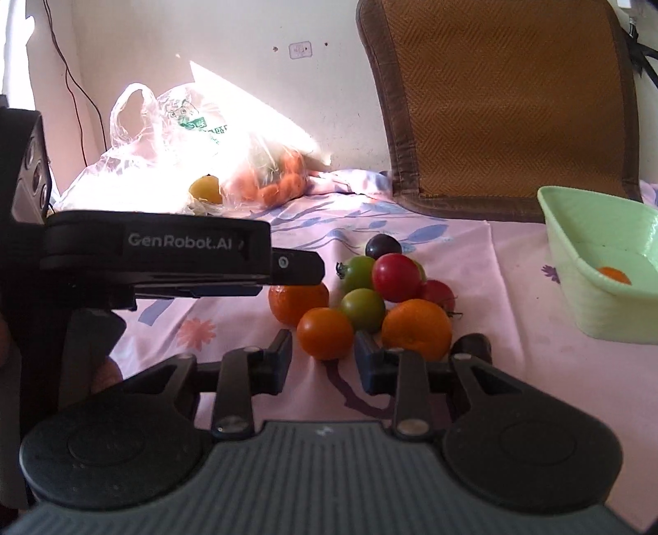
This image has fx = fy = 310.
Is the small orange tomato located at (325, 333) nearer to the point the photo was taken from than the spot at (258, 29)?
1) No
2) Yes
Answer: 2
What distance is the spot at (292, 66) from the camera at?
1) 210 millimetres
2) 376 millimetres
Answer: 2
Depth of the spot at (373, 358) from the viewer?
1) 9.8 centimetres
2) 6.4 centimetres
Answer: 1
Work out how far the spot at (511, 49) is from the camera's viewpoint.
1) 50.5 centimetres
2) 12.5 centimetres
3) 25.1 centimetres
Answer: 3
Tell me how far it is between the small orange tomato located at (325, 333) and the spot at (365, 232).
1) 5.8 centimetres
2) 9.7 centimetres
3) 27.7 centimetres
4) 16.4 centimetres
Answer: 4
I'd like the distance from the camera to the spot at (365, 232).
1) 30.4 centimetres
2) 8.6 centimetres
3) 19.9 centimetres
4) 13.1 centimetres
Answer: 1
